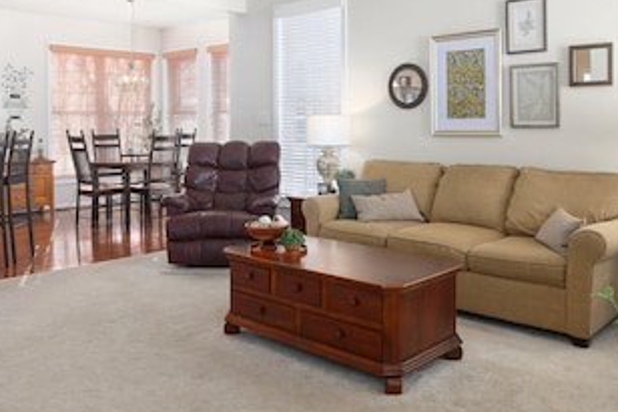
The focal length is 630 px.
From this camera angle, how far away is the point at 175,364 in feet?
10.8

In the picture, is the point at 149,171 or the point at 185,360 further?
the point at 149,171

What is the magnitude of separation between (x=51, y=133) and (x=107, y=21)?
1.90 metres

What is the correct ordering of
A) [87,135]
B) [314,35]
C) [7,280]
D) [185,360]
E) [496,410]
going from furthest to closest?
[87,135] → [314,35] → [7,280] → [185,360] → [496,410]

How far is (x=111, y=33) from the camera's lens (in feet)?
30.4

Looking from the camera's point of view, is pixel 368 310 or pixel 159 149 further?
pixel 159 149

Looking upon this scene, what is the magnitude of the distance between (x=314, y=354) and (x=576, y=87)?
2.60 metres

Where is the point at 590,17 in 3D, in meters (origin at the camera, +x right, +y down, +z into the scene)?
(1.93, -1.30, 4.23)

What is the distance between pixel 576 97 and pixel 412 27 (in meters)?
1.50

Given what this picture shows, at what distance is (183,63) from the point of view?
31.9ft

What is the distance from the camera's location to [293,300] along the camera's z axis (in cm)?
341

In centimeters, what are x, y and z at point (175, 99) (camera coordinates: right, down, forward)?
(-215, -172, 991)

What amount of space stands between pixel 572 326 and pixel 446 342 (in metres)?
0.78

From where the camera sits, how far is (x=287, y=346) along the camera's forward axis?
3557 millimetres

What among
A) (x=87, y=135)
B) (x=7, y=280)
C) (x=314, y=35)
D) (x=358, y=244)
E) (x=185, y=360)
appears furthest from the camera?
(x=87, y=135)

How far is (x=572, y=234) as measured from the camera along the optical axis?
11.9 feet

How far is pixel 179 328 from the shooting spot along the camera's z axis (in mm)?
3844

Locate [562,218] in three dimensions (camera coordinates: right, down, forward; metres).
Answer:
(1.51, 0.06, 3.85)

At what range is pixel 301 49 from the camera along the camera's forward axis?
613cm

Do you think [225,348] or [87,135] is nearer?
[225,348]

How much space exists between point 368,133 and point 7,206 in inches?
131

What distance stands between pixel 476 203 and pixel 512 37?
4.19 ft

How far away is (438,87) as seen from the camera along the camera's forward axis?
5.07m
